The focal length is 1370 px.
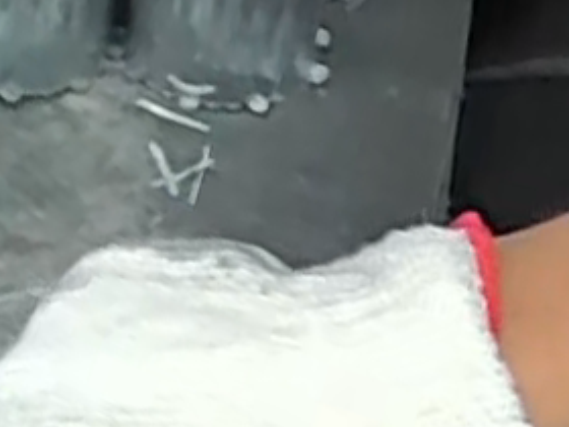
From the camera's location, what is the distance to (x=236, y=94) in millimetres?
632

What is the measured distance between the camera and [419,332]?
269mm

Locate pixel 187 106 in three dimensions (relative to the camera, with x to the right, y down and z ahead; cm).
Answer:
(-4.5, -4.9, 63.2)

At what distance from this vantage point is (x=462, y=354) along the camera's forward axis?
26.6 centimetres

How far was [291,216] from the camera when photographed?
598 mm

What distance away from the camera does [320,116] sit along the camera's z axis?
645 millimetres

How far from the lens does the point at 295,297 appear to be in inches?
11.21

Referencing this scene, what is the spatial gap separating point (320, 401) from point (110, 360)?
0.04 m

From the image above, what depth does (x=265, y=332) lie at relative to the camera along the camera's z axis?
272 mm

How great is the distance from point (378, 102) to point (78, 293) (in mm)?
388

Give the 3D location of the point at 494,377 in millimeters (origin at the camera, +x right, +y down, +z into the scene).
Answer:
(40, 31, 264)

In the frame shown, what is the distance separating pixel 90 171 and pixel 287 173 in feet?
0.30

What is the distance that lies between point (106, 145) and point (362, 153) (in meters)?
0.12

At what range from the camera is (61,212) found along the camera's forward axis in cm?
56.9

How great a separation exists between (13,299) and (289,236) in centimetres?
12.9

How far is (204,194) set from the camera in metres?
0.59

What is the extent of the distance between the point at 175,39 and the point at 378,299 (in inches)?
14.15

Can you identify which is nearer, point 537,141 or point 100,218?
point 100,218

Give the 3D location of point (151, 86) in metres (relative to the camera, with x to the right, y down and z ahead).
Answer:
(-0.062, -0.060, 0.638)
